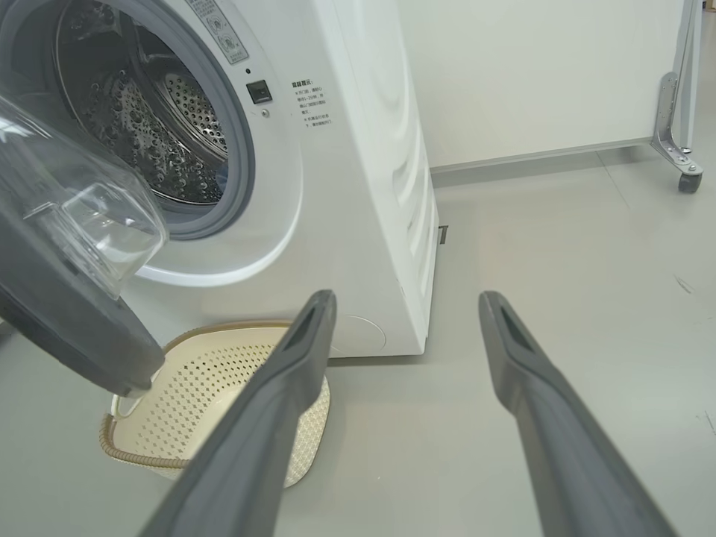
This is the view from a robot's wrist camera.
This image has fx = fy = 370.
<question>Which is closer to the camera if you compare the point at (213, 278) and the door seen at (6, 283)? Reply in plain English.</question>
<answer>Should be the door seen at (6, 283).</answer>
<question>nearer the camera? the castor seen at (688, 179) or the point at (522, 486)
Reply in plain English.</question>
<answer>The point at (522, 486), I think.</answer>
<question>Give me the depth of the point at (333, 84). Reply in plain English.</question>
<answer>The depth is 364 mm.</answer>
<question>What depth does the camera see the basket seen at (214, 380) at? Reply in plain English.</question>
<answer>Looks like 651 mm.</answer>
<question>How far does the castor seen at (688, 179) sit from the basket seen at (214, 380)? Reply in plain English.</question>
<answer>Roughly 1034 mm in a straight line.</answer>
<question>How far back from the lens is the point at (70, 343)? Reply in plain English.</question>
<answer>Around 259 mm.</answer>
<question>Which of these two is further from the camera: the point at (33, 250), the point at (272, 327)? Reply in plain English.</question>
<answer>The point at (272, 327) is more distant.</answer>
